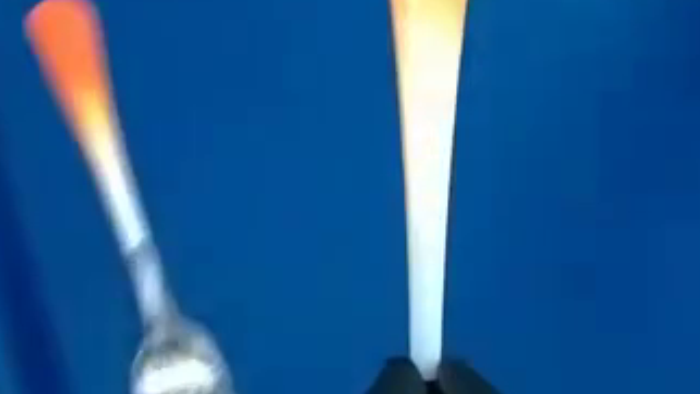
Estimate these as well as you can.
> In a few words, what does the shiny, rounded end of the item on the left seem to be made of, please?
Silvery metal
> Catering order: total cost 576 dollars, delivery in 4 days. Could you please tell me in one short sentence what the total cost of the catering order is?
The total cost is 576 dollars.
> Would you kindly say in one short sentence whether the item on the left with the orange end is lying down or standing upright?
It is lying down.
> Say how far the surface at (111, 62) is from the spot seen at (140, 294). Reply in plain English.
Around 3.8 in.
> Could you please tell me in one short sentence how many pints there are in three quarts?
There are six pints in three quarts.
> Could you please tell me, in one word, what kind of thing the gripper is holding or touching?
Utensil
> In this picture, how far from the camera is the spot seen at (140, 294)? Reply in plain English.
It's 9.7 in away.
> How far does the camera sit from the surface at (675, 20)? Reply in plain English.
Estimated at 15.0 in.
